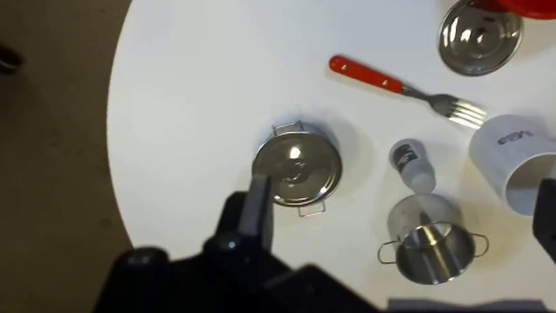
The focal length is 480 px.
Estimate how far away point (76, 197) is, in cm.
148.9
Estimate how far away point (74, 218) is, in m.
1.523
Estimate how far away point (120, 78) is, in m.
0.535
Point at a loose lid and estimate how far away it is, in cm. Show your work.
Pixel: (479, 35)
Opposite edges: (446, 13), (508, 60)
Size in the image = √((508 - 446)² + (60 - 13)²) = 78 px
Actual size ≈ 9.0 cm
Depth = focal length · actual size / size in the image = 480 · 9.0 / 78 = 55.4 cm
